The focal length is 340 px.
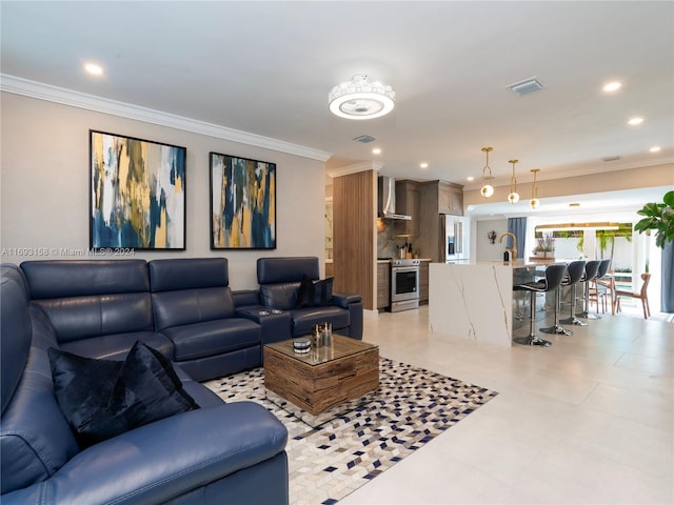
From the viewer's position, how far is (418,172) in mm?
6359

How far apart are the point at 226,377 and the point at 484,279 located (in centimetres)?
321

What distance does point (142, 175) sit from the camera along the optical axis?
11.5 ft

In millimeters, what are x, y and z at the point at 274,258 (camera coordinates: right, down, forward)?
(-799, 74, 4293)

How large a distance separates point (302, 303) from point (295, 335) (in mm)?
559

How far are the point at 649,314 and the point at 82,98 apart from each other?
31.8ft

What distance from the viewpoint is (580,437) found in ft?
6.93

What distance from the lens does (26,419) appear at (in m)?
0.91

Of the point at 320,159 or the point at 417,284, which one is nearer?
the point at 320,159

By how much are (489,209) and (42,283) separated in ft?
27.3

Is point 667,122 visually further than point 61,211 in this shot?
Yes

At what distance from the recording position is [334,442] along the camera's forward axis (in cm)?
210

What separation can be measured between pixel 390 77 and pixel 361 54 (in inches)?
16.8

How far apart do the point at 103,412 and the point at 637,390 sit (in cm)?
370

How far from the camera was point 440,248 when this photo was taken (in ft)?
23.3

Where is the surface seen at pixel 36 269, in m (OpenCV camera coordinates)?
(-2.38, 0.14, 2.67)

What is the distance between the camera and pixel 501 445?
2.04 metres

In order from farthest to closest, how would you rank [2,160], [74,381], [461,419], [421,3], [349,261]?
[349,261], [2,160], [461,419], [421,3], [74,381]

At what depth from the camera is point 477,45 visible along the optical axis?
7.68ft

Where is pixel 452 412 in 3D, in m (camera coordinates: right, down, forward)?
(0.84, 1.16, 2.44)

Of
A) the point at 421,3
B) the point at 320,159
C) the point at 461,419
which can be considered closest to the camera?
the point at 421,3

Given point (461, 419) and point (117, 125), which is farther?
point (117, 125)

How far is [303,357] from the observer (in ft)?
8.07
